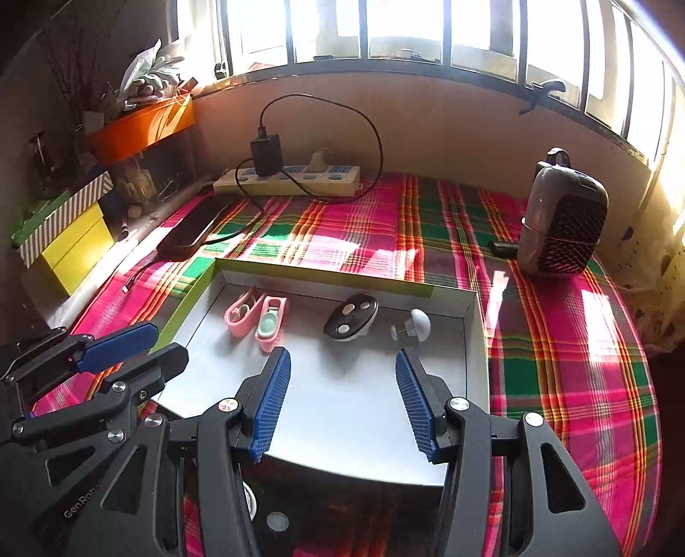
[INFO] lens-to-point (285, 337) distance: 212 mm
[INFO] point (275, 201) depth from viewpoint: 388 mm
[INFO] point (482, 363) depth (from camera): 155 mm
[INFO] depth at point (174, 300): 248 mm
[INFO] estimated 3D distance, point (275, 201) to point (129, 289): 253 mm
